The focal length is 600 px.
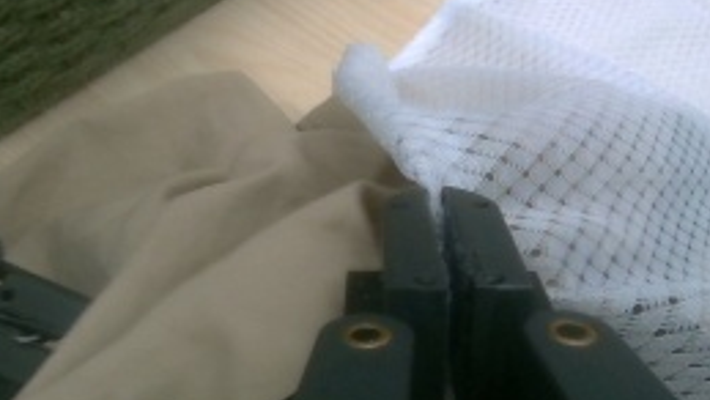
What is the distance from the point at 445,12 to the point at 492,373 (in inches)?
11.43

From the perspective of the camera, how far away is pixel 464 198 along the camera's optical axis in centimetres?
10.7

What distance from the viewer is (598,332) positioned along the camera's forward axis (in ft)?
0.23

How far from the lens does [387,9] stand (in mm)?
342

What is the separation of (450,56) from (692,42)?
0.14 meters

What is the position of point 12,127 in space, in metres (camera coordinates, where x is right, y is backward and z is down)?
(-0.167, -0.297, -0.036)

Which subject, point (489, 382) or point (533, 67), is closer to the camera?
point (489, 382)

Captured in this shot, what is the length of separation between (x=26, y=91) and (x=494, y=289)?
11.19 inches

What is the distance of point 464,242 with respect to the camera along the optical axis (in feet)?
0.29

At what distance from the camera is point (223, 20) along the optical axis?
13.24 inches

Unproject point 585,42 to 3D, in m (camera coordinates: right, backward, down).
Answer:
(0.129, -0.327, -0.088)

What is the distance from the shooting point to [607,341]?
6.7 cm

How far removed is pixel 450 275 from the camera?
8.8cm

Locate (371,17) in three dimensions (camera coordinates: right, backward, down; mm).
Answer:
(10, -339, -104)

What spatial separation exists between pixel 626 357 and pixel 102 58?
0.31m

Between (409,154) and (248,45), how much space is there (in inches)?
8.14

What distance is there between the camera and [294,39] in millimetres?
330

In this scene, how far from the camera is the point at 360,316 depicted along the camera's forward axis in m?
0.07

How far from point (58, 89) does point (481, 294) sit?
288mm
